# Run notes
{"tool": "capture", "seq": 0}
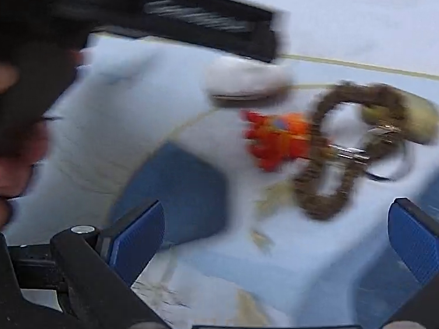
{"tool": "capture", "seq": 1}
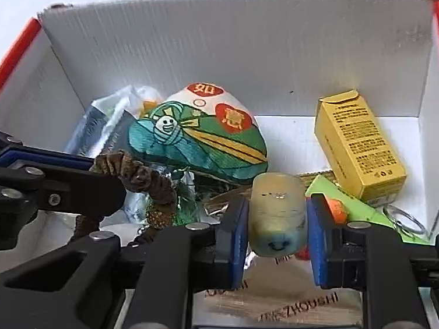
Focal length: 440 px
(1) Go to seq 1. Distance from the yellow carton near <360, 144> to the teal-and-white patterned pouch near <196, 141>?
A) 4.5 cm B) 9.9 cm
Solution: B)
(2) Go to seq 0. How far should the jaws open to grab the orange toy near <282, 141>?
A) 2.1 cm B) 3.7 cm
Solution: B)
